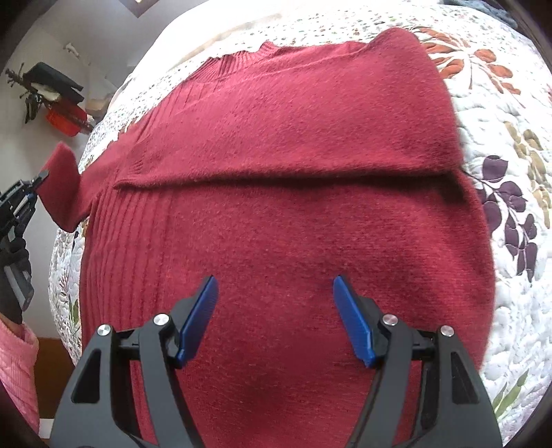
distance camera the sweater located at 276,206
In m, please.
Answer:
Approximately 0.145 m.
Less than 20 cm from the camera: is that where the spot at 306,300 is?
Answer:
Yep.
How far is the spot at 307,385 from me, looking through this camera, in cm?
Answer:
Approximately 10.6 cm.
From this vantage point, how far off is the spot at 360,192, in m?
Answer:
Approximately 0.125 m.
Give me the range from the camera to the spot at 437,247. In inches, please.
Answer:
Approximately 3.7 in.
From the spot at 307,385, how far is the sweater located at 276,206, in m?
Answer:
Approximately 0.122 m.
